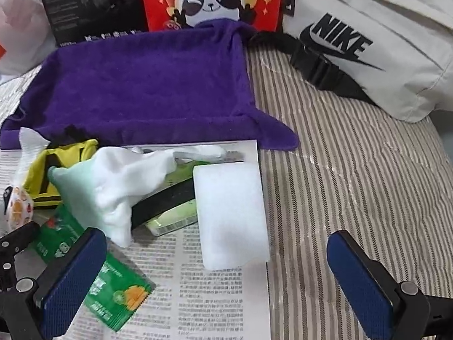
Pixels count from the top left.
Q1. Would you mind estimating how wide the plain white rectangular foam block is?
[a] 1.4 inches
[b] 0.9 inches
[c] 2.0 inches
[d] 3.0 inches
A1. c

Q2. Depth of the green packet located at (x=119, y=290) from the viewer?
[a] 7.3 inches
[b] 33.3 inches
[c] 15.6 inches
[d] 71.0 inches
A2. a

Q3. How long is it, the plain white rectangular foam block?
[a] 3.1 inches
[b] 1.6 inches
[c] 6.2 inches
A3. a

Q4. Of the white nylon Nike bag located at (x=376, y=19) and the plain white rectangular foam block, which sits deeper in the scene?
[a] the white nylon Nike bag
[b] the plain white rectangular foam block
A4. a

